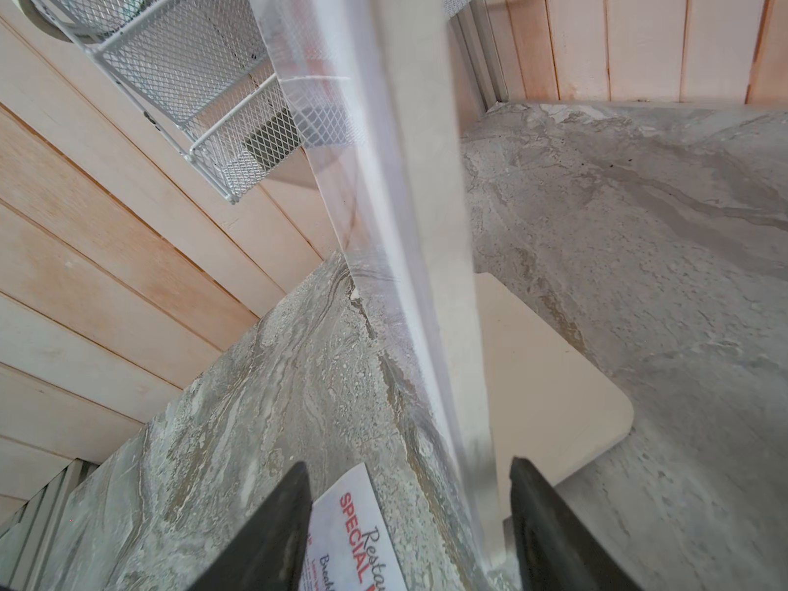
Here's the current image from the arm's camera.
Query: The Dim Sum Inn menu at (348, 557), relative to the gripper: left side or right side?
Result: left
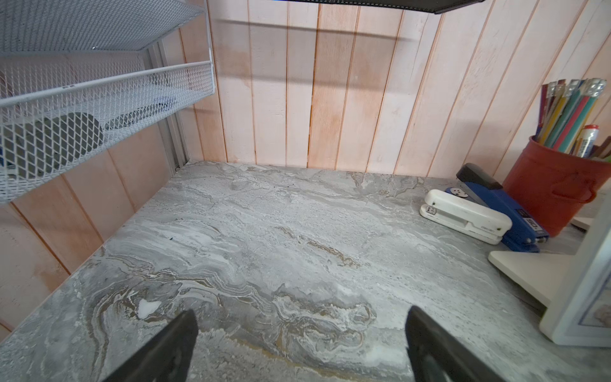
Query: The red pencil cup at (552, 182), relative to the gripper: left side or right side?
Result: right
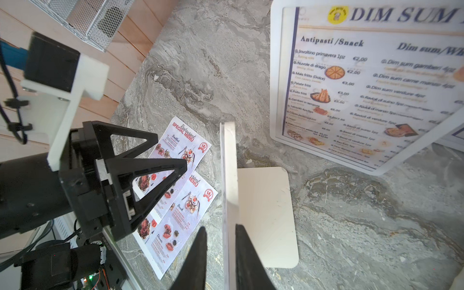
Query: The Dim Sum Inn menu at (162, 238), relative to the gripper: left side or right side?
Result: left
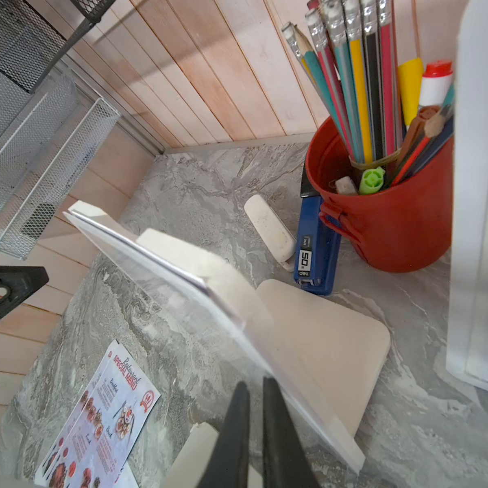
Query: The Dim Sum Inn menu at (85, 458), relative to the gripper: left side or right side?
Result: left
